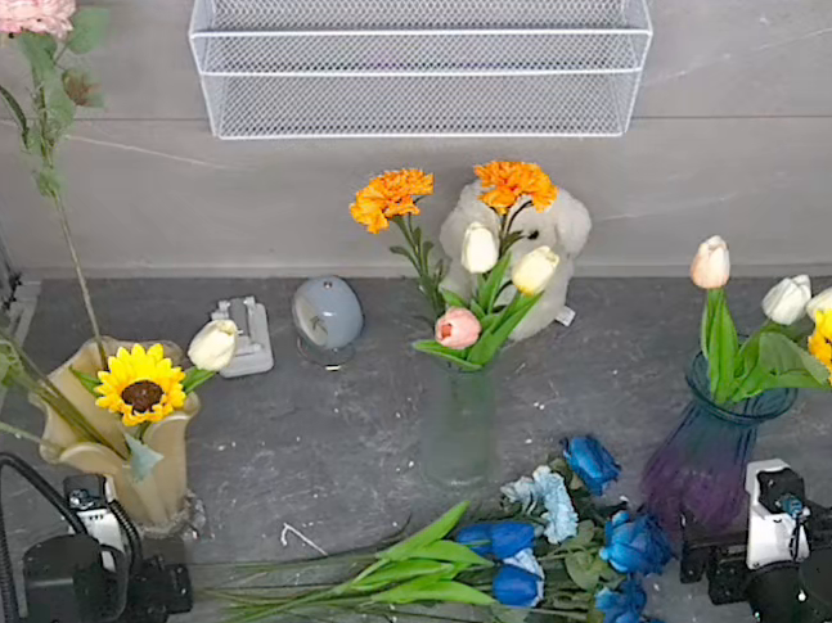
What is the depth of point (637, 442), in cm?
107.0
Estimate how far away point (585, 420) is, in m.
1.08
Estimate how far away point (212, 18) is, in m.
0.94
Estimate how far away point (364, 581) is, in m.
0.90
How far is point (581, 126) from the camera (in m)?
0.97
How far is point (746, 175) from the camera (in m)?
1.13
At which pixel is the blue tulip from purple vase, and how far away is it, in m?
(434, 573), 0.878 m
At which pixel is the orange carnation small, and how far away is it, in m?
(395, 194), 0.809 m
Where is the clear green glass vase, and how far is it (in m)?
(462, 403), 0.942 m
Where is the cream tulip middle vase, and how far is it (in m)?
(479, 251), 0.830 m
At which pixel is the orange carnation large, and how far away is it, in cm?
(504, 184), 82.9 cm
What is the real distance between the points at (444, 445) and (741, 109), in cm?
52.1
